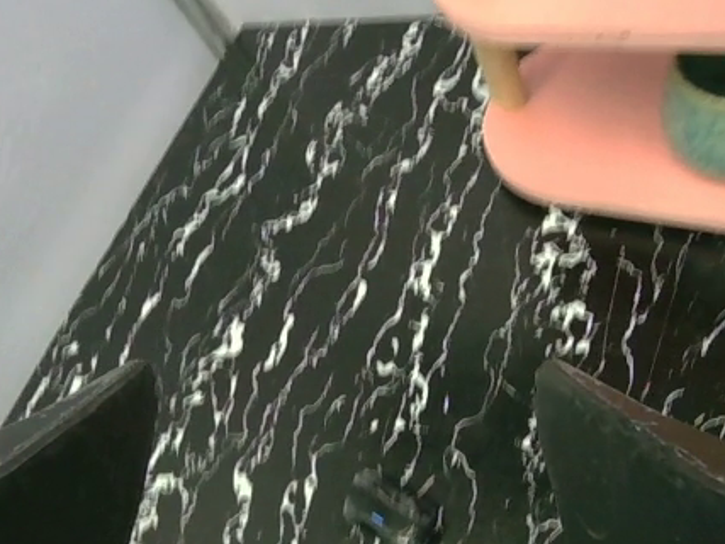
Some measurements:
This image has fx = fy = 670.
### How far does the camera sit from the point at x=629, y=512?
9.8 cm

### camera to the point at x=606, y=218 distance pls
52.8 cm

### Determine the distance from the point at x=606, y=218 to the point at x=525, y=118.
11.3 cm

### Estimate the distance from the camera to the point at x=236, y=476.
54.2 cm

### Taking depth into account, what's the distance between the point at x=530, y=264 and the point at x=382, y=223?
14.7 cm

